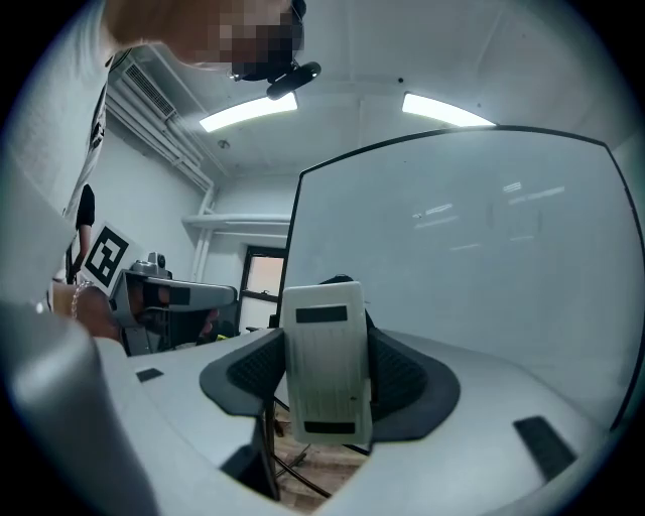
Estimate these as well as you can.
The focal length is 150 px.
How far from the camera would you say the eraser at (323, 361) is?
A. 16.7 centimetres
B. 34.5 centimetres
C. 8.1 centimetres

C

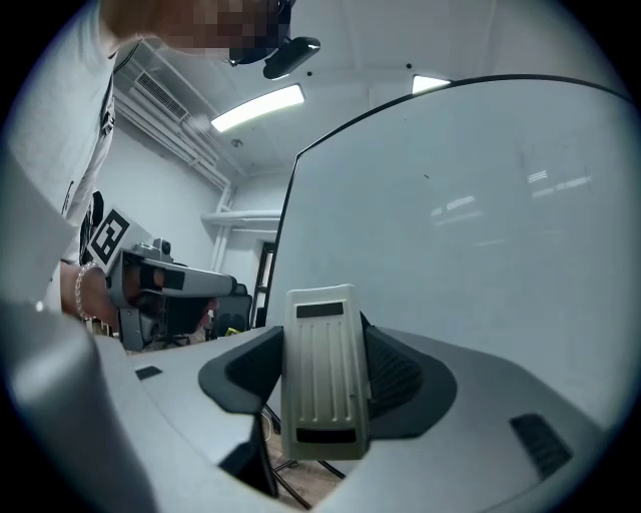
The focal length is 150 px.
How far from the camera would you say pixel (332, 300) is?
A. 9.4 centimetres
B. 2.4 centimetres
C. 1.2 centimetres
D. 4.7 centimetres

A

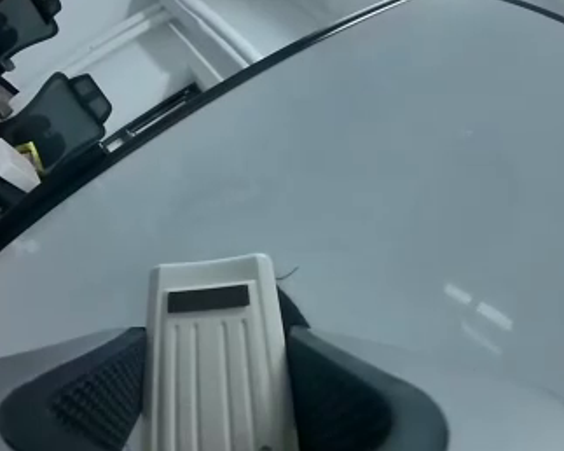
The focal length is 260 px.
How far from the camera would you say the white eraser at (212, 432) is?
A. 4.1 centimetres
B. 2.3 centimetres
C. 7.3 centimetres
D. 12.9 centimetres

C

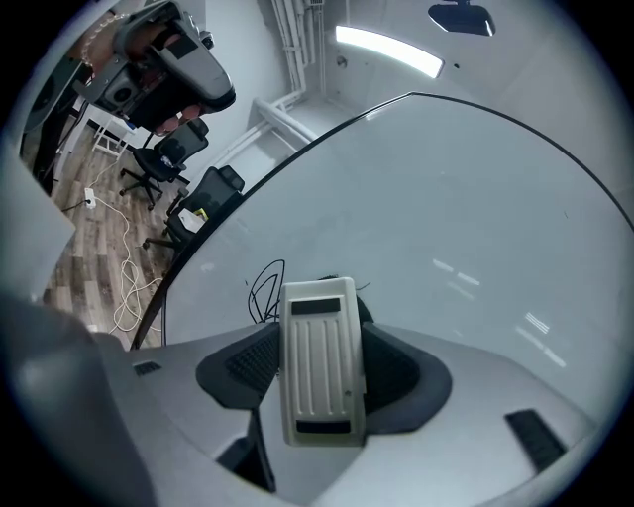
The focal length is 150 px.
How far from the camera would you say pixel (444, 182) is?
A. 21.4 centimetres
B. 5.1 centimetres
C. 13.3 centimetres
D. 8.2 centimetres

C

